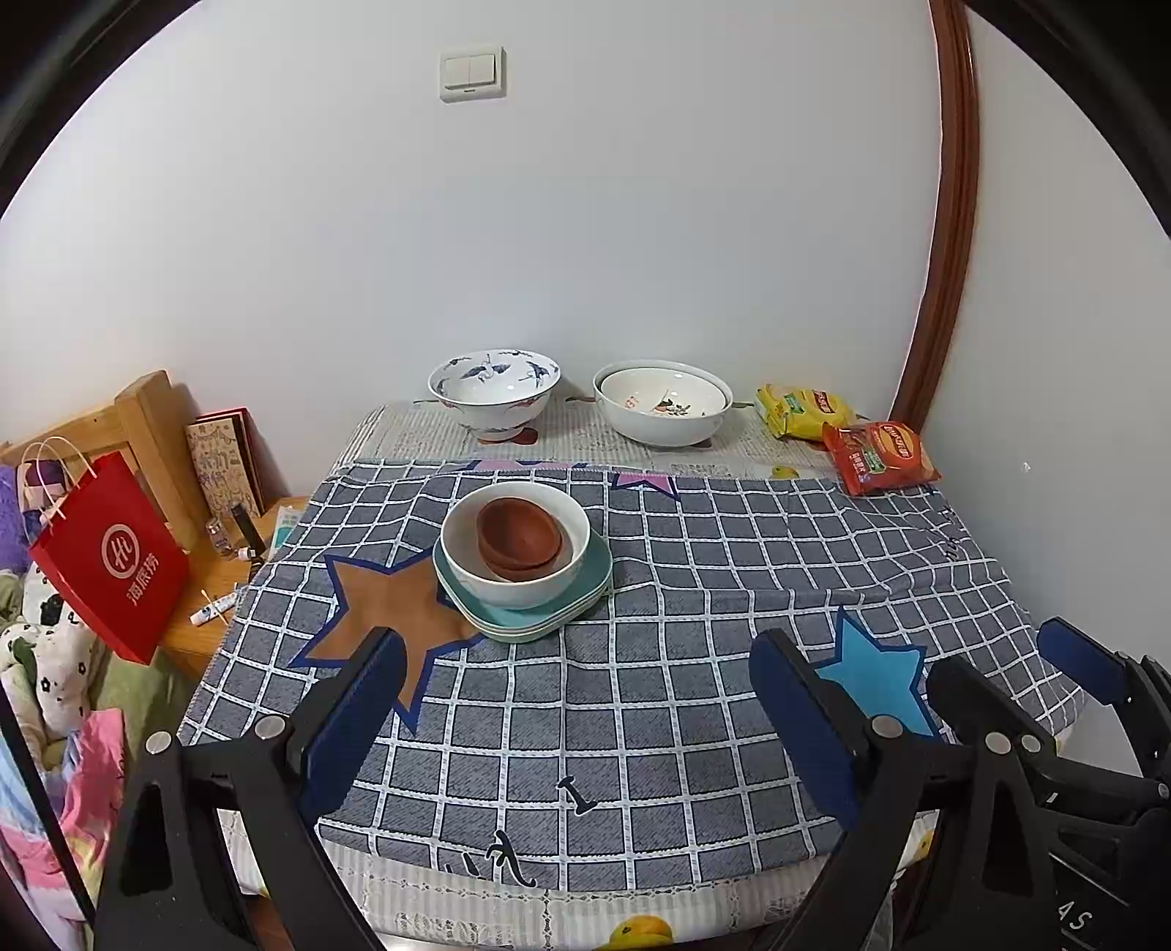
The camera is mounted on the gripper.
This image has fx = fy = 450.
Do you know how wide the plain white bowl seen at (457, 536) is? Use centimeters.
About 12.0 cm, judging by the image.
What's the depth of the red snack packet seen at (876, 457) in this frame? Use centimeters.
The red snack packet seen at (876, 457) sits about 51.9 cm away.
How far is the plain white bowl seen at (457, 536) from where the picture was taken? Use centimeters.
36.5 cm, roughly.
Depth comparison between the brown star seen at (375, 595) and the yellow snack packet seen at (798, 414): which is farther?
The yellow snack packet is further away.
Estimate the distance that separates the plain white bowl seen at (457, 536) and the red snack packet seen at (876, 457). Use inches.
About 21.3 in apart.
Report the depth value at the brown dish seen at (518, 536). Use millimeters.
Maybe 381 mm.
